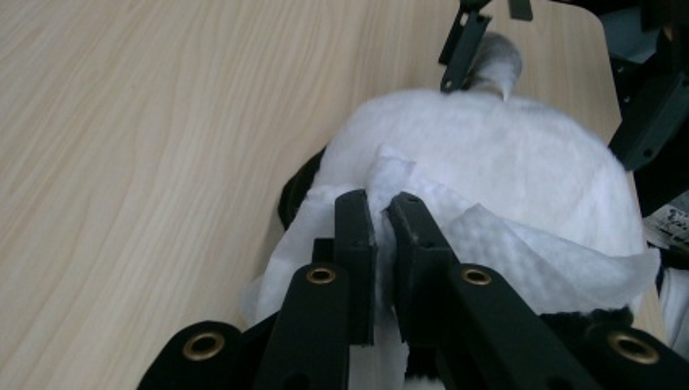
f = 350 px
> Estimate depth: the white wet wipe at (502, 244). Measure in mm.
89 millimetres.
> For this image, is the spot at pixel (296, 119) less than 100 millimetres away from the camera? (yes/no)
no
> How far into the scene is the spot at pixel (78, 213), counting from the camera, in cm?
Roughly 22 centimetres.
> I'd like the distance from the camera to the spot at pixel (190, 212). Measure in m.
Its depth is about 0.23 metres.
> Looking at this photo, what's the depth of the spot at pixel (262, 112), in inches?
Somewhere near 10 inches.
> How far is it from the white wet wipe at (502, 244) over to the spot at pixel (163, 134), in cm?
About 24 centimetres.
